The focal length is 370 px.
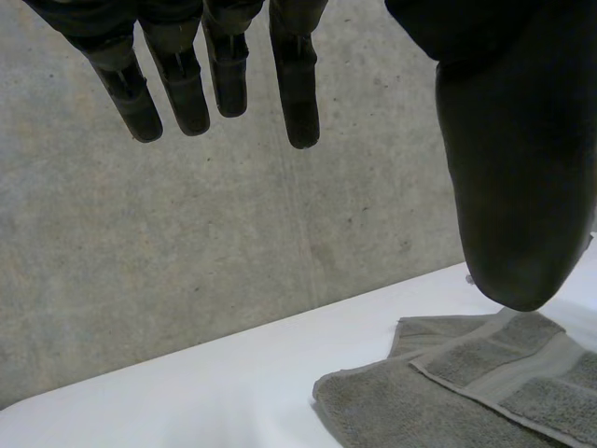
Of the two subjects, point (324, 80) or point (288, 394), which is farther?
point (324, 80)

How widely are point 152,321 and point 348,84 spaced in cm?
55.4

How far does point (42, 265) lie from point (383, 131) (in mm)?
638

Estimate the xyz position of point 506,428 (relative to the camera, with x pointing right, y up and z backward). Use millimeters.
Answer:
(170, -166, -299)

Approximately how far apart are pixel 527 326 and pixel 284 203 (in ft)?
1.367

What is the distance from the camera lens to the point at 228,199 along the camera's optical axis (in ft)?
2.115

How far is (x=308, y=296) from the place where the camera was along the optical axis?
0.710m

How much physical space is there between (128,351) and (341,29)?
68.7cm

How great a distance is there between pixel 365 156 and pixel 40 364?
669mm

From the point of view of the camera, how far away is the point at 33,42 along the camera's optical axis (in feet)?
1.762

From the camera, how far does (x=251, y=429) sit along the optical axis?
0.416m

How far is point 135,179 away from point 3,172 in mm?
185

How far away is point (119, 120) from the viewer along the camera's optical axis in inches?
22.83

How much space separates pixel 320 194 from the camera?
2.267 feet

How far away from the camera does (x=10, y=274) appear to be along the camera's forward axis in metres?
0.567

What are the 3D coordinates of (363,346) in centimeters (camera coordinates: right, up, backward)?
(9.5, -17.8, -54.5)

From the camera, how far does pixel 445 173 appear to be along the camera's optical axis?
0.760 metres

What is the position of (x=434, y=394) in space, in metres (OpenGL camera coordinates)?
(0.132, -0.164, -0.356)

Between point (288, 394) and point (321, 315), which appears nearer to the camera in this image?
point (288, 394)

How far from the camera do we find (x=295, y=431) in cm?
39.8
